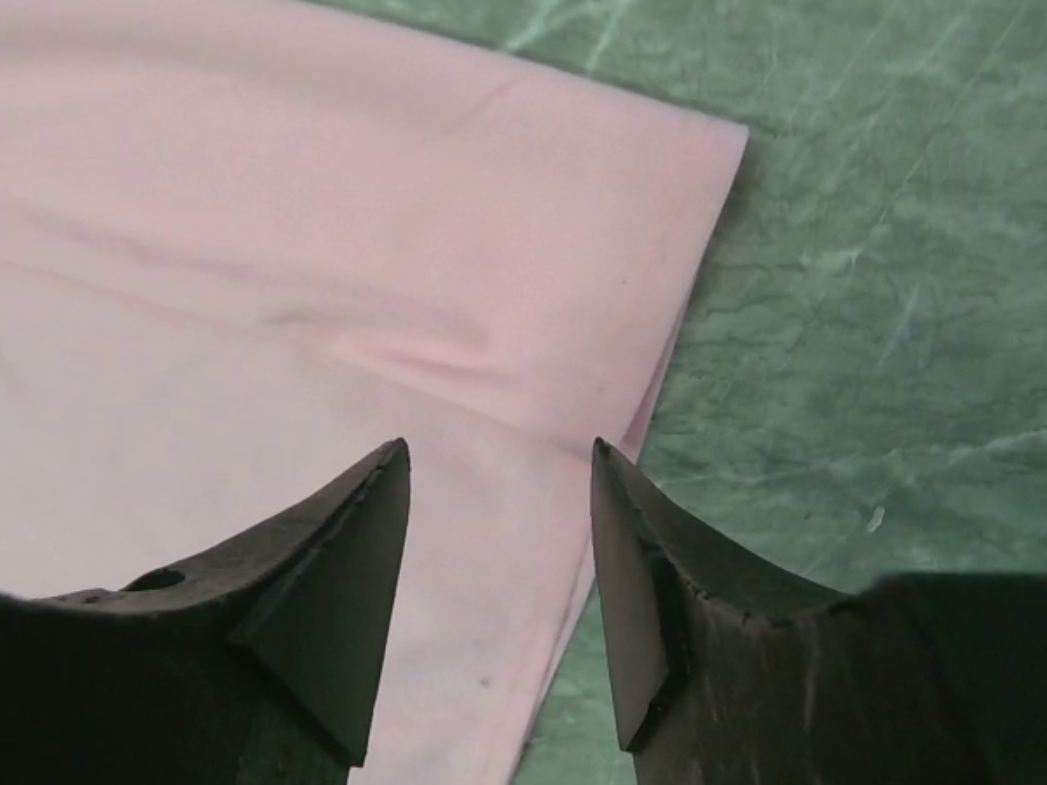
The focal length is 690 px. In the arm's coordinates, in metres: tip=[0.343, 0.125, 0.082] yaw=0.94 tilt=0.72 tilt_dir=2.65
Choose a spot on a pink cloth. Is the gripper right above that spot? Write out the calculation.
Pink cloth: pixel (269, 238)
Spot straight below the gripper: (537, 391)
Error right in the picture ≈ -0.090 m
Error up in the picture ≈ 0.051 m
Picture right, in the arm's axes = (cos(yaw), sin(yaw)) = (cos(0.94), sin(0.94)) = (0.590, 0.808)
Picture up, in the arm's axes = (-sin(yaw), cos(yaw)) = (-0.808, 0.590)
Move = error right × picture right + error up × picture up = -0.090 × (0.590, 0.808) + 0.051 × (-0.808, 0.590) = (-0.094, -0.043) m
Goal = tip + move = (0.343, 0.125) + (-0.094, -0.043) = (0.249, 0.082) m
Distance to move = √((-0.094)² + (-0.043)²) = 0.103 m
Lined up (within 0.02 m)? 0.103 ≥ 0.02, so no
